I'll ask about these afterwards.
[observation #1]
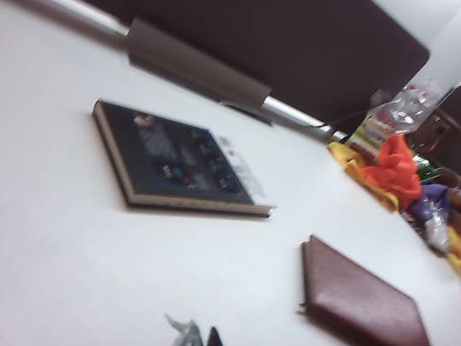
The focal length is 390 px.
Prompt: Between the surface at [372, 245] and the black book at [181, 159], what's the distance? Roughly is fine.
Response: approx. 44 centimetres

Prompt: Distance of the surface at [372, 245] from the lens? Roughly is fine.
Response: approx. 76 centimetres

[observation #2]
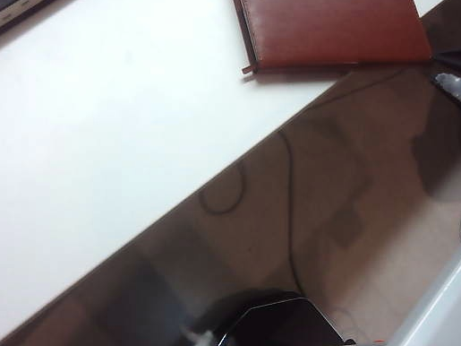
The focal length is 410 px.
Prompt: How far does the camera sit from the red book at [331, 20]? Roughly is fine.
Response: approx. 42 centimetres

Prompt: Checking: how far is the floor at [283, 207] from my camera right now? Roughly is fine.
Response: approx. 119 centimetres

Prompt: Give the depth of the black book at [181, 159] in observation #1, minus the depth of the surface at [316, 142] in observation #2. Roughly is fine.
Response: -76 centimetres

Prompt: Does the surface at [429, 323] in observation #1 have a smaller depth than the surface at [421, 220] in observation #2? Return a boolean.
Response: true

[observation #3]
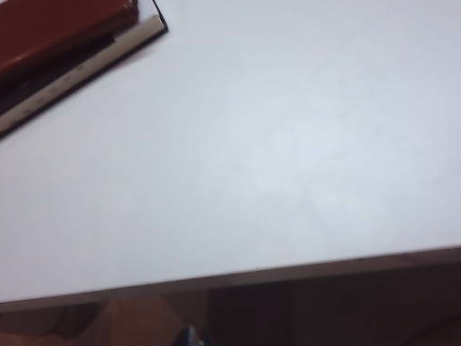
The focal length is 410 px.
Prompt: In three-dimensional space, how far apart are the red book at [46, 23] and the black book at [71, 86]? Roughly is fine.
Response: approx. 7 centimetres

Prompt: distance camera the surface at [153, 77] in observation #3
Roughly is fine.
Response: approx. 40 centimetres

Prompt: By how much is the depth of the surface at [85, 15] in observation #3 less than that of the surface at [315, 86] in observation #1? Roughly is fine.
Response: 63 centimetres

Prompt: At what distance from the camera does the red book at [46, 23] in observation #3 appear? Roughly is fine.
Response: approx. 44 centimetres

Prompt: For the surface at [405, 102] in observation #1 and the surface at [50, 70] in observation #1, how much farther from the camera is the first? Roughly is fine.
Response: approx. 54 centimetres

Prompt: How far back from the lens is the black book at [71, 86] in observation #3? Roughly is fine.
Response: approx. 43 centimetres

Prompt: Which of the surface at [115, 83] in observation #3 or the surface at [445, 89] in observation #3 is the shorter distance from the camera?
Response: the surface at [445, 89] in observation #3

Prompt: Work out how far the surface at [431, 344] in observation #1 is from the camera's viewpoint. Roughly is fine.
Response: approx. 60 centimetres

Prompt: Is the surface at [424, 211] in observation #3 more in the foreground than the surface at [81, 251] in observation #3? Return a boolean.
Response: true

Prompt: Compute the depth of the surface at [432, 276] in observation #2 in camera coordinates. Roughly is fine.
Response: approx. 124 centimetres

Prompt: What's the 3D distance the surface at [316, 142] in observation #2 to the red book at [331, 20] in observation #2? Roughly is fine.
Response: approx. 90 centimetres

